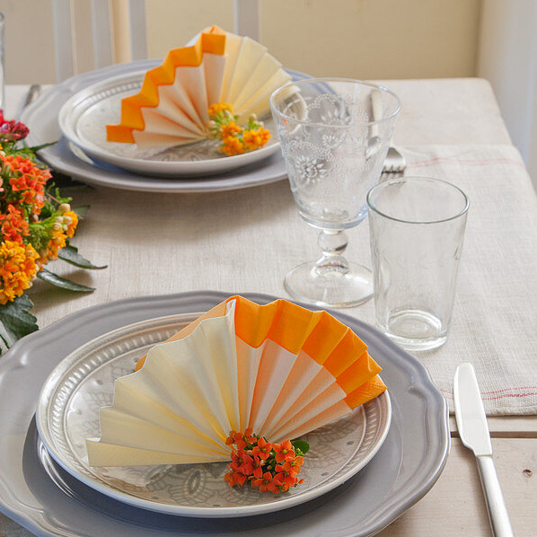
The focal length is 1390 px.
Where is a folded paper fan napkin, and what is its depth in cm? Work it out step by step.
Pixel: (234, 384)
Endpoints: (86, 444), (365, 346)
Span in the image = sqrt((365 - 86)^2 + (444 - 346)^2) = 296 px
Physical span ≈ 16.8 cm
Depth = focal length * physical span / span in the image = 1390 * 16.8 / 296 = 78.9 cm
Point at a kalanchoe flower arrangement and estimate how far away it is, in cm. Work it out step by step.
Pixel: (264, 462)
Endpoints: (231, 456), (301, 467)
Span in the image = sqrt((301 - 231)^2 + (467 - 456)^2) = 71 px
Physical span ≈ 3.9 cm
Depth = focal length * physical span / span in the image = 1390 * 3.9 / 71 = 76.4 cm
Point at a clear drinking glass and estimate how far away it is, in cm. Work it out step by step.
Pixel: (333, 174)
Endpoints: (330, 304), (336, 79)
Span in the image = sqrt((336 - 330)^2 + (304 - 79)^2) = 225 px
Physical span ≈ 16.1 cm
Depth = focal length * physical span / span in the image = 1390 * 16.1 / 225 = 99.5 cm
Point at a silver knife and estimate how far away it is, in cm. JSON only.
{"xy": [488, 476], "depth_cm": 80.4}
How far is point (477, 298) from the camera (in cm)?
98.9
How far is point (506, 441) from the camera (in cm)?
84.5
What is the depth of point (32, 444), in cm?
81.6
